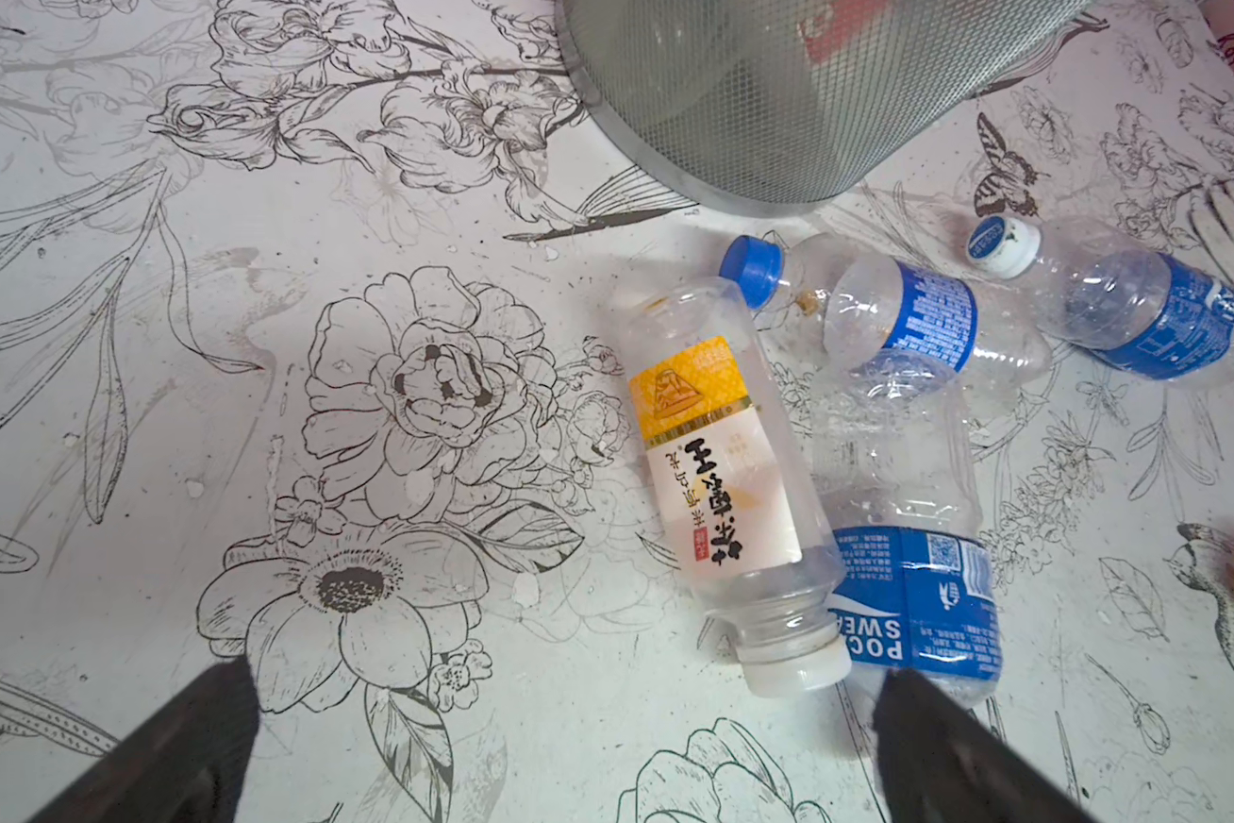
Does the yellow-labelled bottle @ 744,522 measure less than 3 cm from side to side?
No

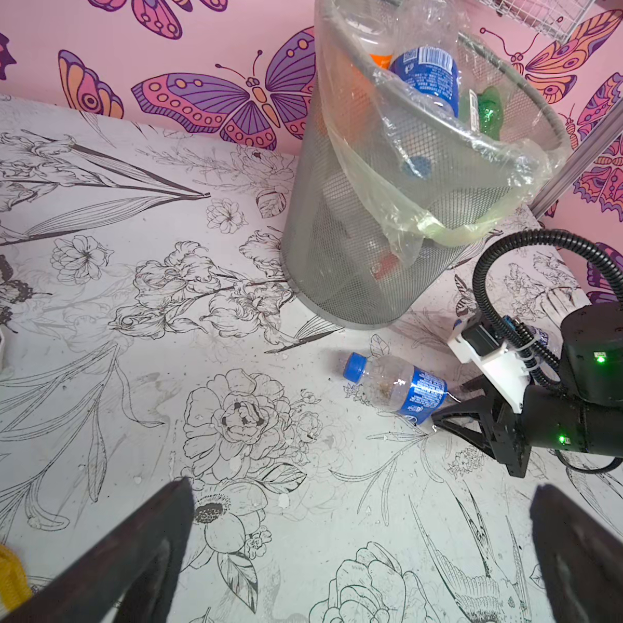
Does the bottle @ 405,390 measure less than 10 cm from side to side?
Yes

